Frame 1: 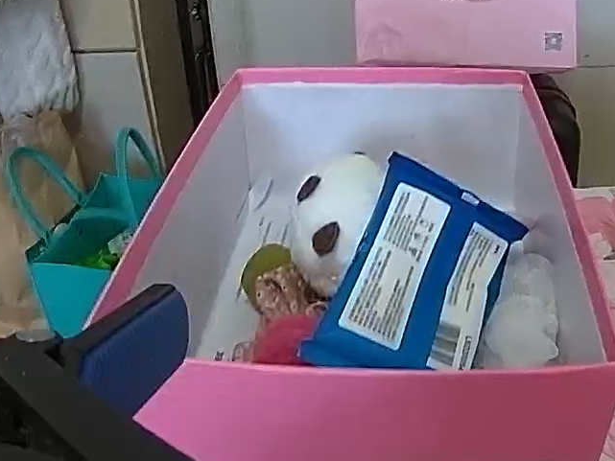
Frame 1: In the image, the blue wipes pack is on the right.
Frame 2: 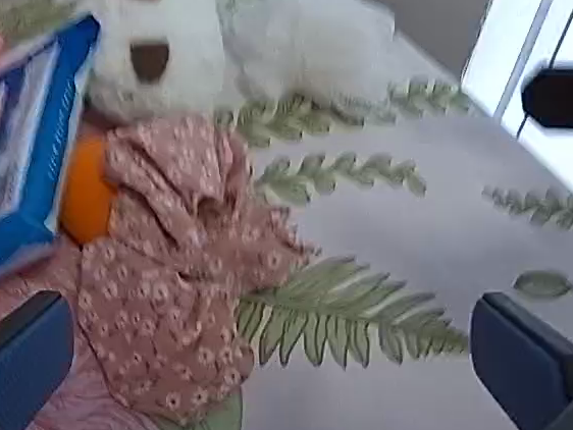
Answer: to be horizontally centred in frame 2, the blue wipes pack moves right.
